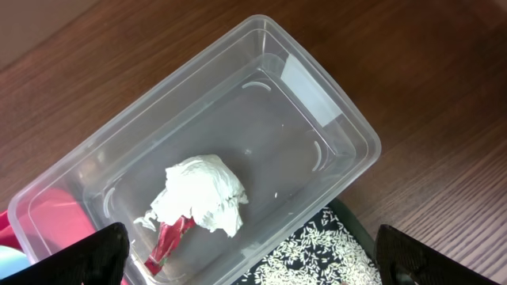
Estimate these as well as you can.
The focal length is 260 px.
How much approach distance remains between the fingertips and the red wrapper at (171, 232)?
15.7 cm
Right or left: which way to slide the gripper toward the red wrapper at (171, 232)?
Left
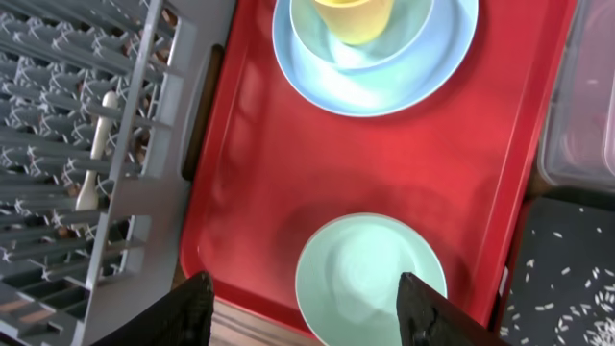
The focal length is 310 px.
How much approach distance remains between the fingertips and the blue plate at (372, 92)?
22.9 cm
Right or left: which way to slide the gripper toward the bowl at (363, 249)?
Right
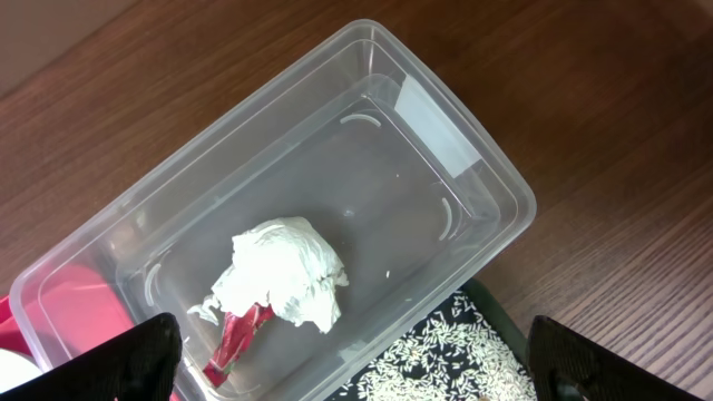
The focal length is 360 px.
How much approach distance remains between the fingertips and the red wrapper at (241, 328)?
15.6 cm
Right or left: which way to slide the gripper toward the red wrapper at (241, 328)?
Left
